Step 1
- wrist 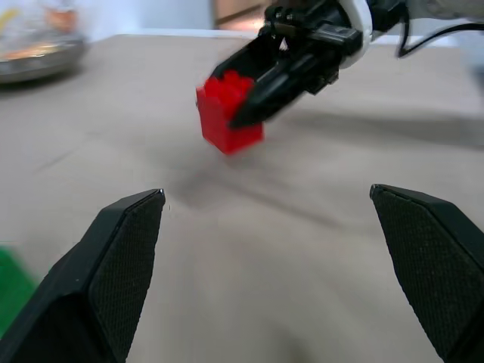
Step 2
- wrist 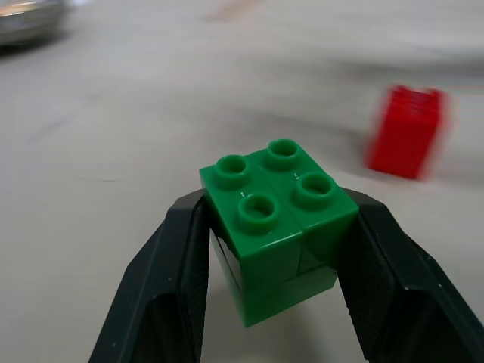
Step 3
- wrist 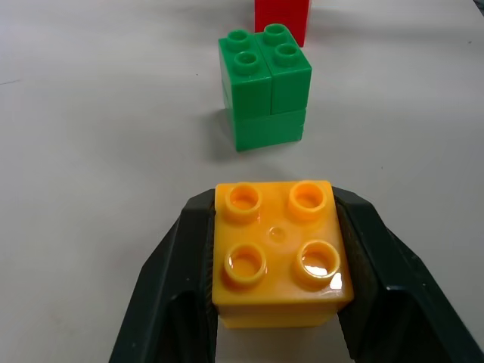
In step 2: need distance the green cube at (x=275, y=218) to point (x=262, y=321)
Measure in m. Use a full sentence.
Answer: The actual distance between the green cube at (x=275, y=218) and point (x=262, y=321) is close to 0.038 meters.
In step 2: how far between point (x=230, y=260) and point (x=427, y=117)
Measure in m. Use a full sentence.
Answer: Point (x=230, y=260) and point (x=427, y=117) are 0.129 meters apart.
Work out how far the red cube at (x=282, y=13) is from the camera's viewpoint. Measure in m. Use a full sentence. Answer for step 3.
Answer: The picture puts the red cube at (x=282, y=13) at a depth of 0.163 meters.
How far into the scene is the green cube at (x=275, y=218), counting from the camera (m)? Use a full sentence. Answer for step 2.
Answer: From where the picture was taken, the green cube at (x=275, y=218) is about 0.070 meters away.
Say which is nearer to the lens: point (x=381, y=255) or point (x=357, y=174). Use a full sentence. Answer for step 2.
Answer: Of point (x=381, y=255) and point (x=357, y=174), the shallower in depth is point (x=381, y=255).
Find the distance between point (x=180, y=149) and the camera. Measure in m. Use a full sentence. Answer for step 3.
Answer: Judging by eye, point (x=180, y=149) is 0.133 meters from the camera.
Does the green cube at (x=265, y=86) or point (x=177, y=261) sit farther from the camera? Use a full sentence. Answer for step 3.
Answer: When the green cube at (x=265, y=86) and point (x=177, y=261) are compared by camera distance, the farther is the green cube at (x=265, y=86).
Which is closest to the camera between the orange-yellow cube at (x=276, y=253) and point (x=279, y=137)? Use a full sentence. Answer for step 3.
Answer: Weighing the orange-yellow cube at (x=276, y=253) against point (x=279, y=137) for camera distance, the nearer is the orange-yellow cube at (x=276, y=253).
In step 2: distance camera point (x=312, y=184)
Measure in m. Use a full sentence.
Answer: The distance from the camera to point (x=312, y=184) is 0.081 meters.
